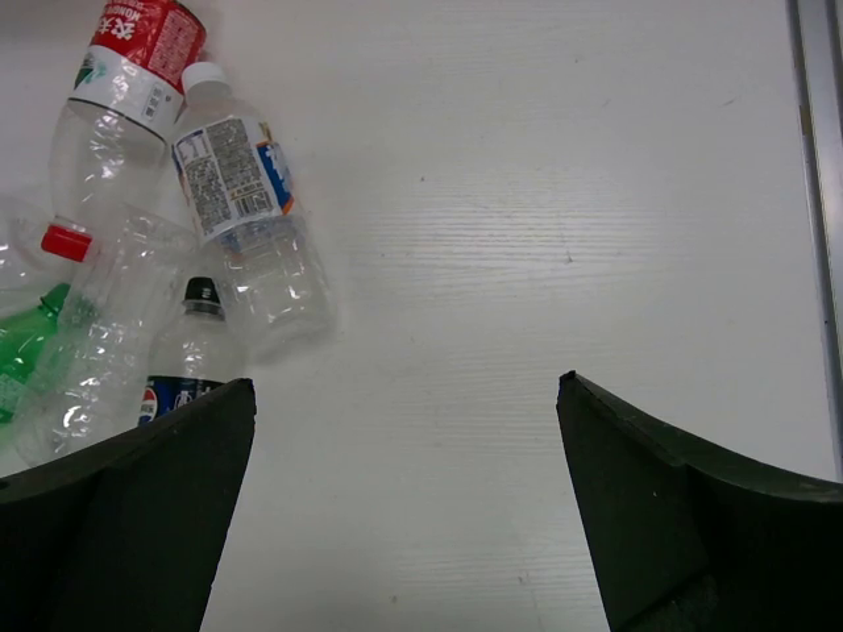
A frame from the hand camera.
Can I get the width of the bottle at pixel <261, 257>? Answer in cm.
Looks like 6.3 cm.

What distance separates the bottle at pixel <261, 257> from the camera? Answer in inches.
Close to 13.3 in.

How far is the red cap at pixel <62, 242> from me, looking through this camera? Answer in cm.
That's 34.6 cm.

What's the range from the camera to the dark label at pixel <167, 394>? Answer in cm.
It's about 32.3 cm away.

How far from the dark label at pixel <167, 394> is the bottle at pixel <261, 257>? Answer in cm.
Roughly 10.4 cm in a straight line.

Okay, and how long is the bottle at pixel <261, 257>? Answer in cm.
About 20.2 cm, I think.

